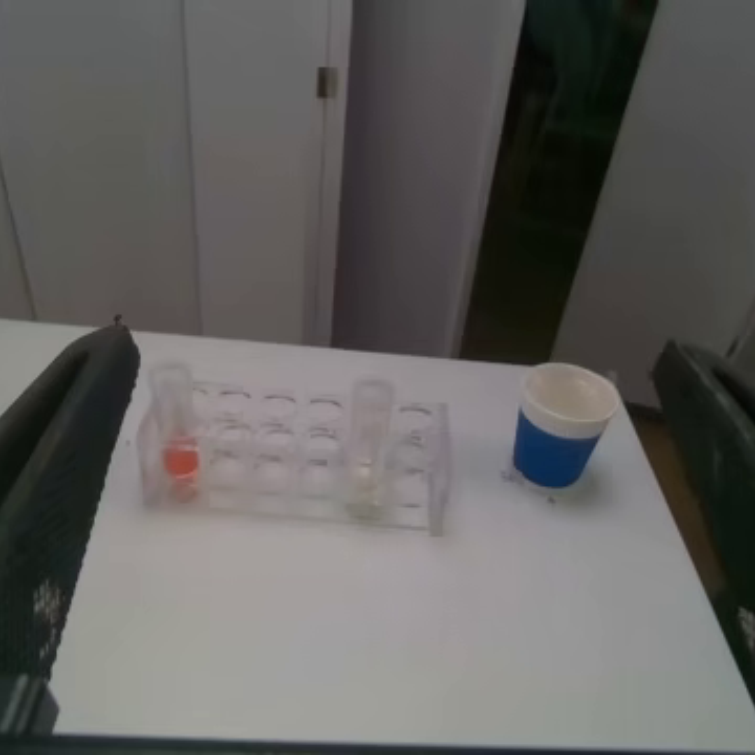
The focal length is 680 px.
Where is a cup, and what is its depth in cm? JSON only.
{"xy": [569, 397], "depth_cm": 55.6}
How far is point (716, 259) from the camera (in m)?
1.50
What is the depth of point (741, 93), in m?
1.30
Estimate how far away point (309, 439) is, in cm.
51.4
